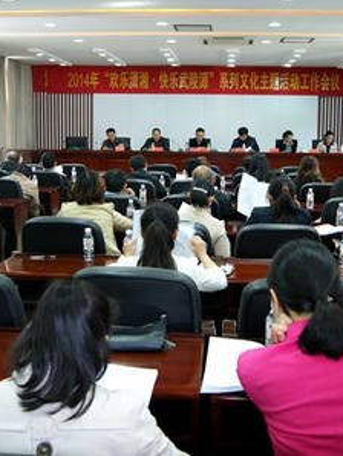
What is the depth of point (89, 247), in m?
3.720
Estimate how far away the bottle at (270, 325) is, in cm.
220.0
